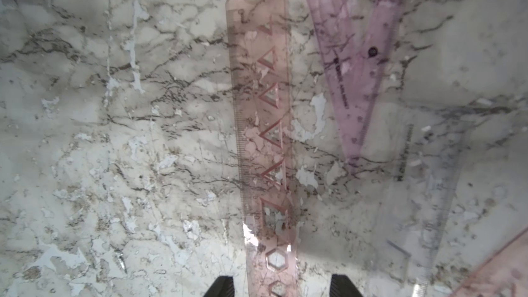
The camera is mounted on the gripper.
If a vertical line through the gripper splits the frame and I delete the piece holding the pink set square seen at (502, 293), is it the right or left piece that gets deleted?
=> Right
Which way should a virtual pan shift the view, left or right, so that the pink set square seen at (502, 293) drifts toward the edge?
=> Left
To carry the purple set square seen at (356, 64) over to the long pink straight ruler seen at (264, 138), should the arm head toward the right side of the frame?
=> No
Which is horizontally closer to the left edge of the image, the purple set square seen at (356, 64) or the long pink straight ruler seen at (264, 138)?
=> The long pink straight ruler
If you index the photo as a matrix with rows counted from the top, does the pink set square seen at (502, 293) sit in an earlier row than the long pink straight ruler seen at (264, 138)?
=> No
